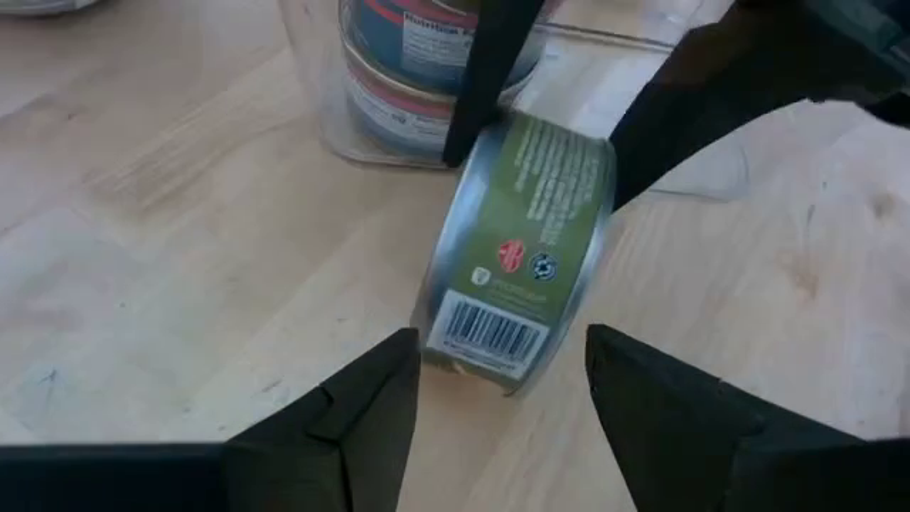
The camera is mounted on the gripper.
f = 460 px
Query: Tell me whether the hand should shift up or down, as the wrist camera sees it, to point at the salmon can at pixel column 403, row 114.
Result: Up.
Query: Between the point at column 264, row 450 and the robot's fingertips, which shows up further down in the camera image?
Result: The point at column 264, row 450.
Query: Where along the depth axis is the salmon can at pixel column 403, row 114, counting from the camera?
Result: 18.1 centimeters.
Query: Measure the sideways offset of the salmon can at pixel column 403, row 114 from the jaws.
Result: Left: 3.2 centimeters.
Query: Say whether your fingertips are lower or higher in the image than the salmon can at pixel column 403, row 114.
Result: Lower.
